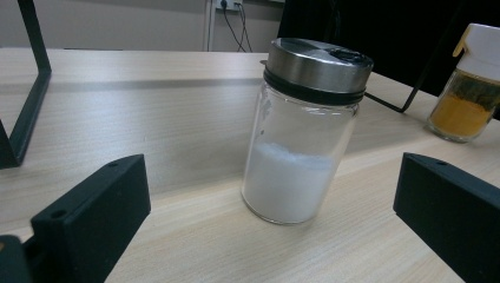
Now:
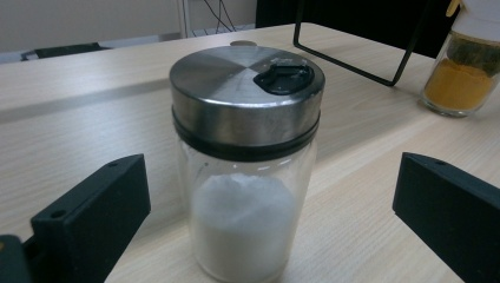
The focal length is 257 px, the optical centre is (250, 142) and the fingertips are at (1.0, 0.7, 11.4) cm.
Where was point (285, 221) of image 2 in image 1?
[326, 174]
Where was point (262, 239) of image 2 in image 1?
[307, 184]
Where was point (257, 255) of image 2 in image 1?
[301, 194]
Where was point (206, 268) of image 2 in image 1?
[254, 209]
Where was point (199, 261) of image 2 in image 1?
[248, 203]
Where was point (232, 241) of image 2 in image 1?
[286, 175]
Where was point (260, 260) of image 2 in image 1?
[301, 200]
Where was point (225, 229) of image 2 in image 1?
[285, 163]
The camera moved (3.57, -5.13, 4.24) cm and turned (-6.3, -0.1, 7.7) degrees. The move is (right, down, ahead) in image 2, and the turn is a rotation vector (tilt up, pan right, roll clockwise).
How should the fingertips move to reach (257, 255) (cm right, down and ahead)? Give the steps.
Same point in image 1: (301, 194)
Lens distortion: small
With the camera's turn undone = (301, 194) rotated by (6.3, 0.1, -7.7) degrees = (305, 158)
Disparity in y = 158 - 255 = -97 px
Pixels from centre = 158 - 142 = 16 px
Depth = (focal length × move down - pixels from centre × move ahead) / disparity = (257 × (-5.13) - 16 × 4.24) / (-97) = (-1318.41 - 67.84) / (-97) = -1386.25 / (-97) = 14.3 cm
Right of the camera = (x - centre x) × depth / focal length = (257 - 250) × 14.3 / 257 = 0.4 cm
Down from the camera = (y - centre y) × depth / focal length = (255 - 142) × 14.3 / 257 = 6.3 cm
Offset = (right, down, depth) - fingertips = (0.4, 6.3, 14.3) - (1.0, 0.7, 11.4) = (-0.6, 5.6, 2.9) cm
Would closing now pinch that exact spot? no
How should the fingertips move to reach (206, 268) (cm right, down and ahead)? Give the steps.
Same point in image 1: (254, 209)
Lens distortion: small
With the camera's turn undone = (254, 209) rotated by (6.3, 0.1, -7.7) degrees = (261, 178)
Disparity in y = 178 - 268 = -90 px
Pixels from centre = 178 - 142 = 36 px
Depth = (focal length × move down - pixels from centre × move ahead) / disparity = (257 × (-5.13) - 36 × 4.24) / (-90) = (-1318.41 - 152.64) / (-90) = -1471.05 / (-90) = 16.3 cm
Right of the camera = (x - centre x) × depth / focal length = (206 - 250) × 16.3 / 257 = -2.8 cm
Down from the camera = (y - centre y) × depth / focal length = (268 - 142) × 16.3 / 257 = 8.0 cm
Offset = (right, down, depth) - fingertips = (-2.8, 8.0, 16.3) - (1.0, 0.7, 11.4) = (-3.8, 7.3, 4.9) cm
Would closing now pinch that exact spot? no
